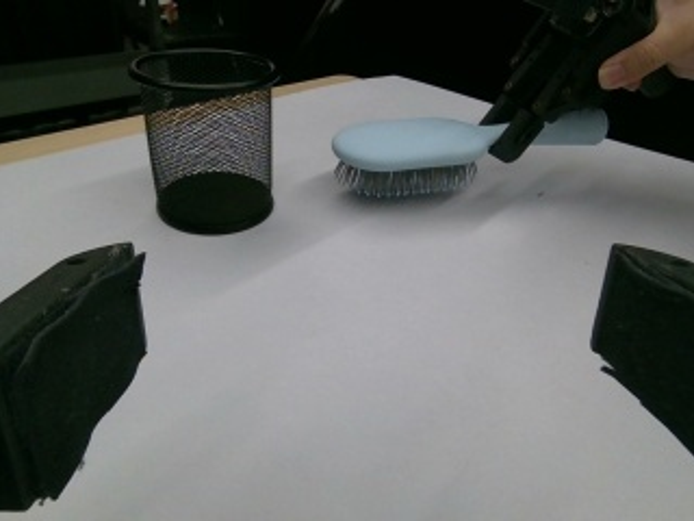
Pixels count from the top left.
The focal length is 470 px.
What's the distance to point (x=319, y=407) from the camera position? No need to be exact.
211 mm
Need depth of point (x=59, y=294) from the camera. No need to be exact.
70 mm
Quick check: how far is point (x=139, y=378) from point (x=319, y=407)? No need to be exact.
84 mm
How far does point (x=139, y=378) lie from the point of view of this shot? No need to be exact.
214 mm
distance camera point (x=118, y=350)
No need to be exact.
82 mm
Could you work out the distance between point (x=118, y=350) and point (x=285, y=357)? No need to be exact.
154 mm
By what amount is point (x=170, y=140) deeper than point (x=285, y=357)? No need to be exact.
43 mm
